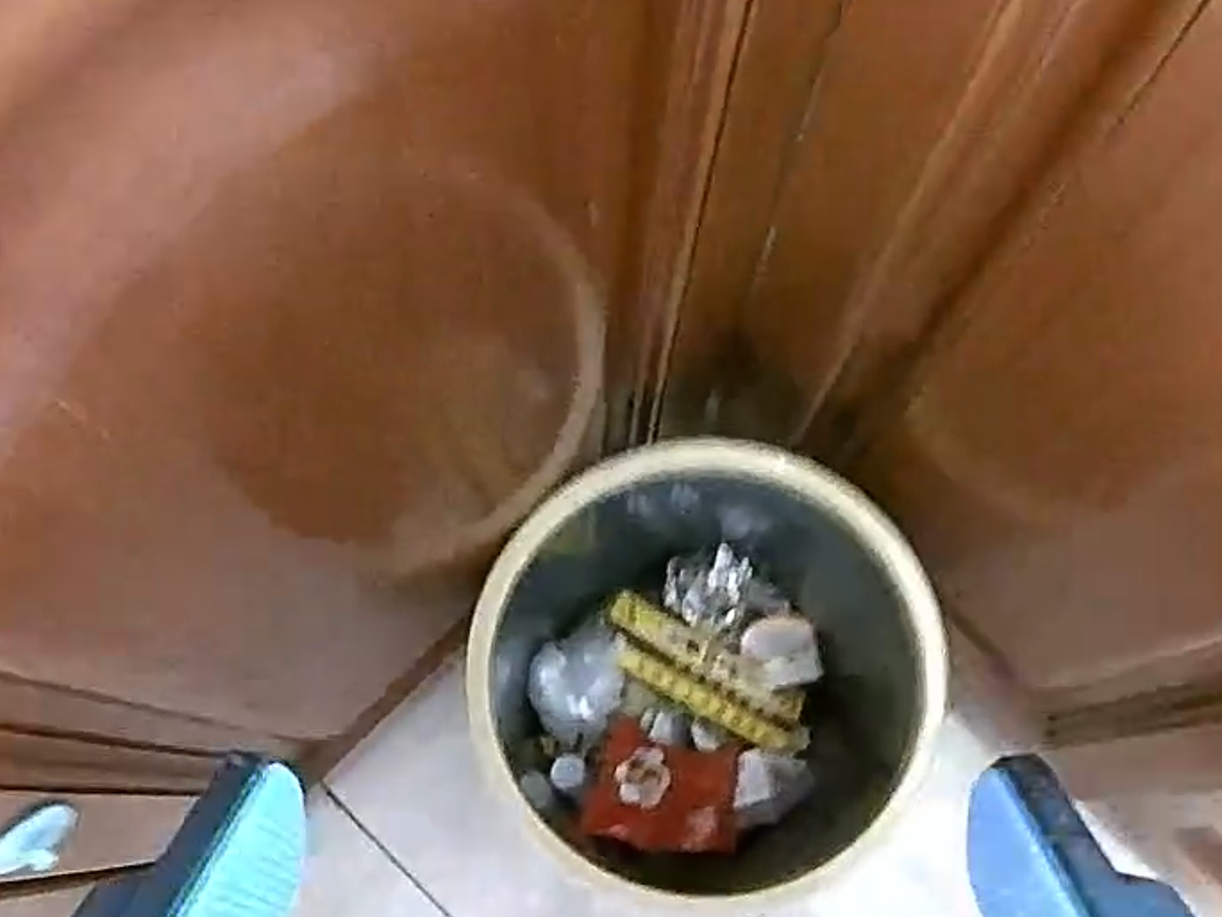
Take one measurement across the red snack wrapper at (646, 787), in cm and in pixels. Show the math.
Physical size ≈ 8.8 cm
Opposite edges: (592, 772), (733, 811)
Size in the image = sqrt((733 - 592)^2 + (811 - 772)^2) = 146 px
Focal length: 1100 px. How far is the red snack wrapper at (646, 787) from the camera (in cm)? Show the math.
Depth = focal length * physical size / size in the image = 1100 * 8.8 / 146 = 66.3 cm
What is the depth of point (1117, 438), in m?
0.417
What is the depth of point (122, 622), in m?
0.292
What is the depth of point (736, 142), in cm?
38.5
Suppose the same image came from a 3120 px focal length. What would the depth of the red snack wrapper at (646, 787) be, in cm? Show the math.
Depth = focal length * physical size / size in the image = 3120 * 8.8 / 146 = 188.1 cm
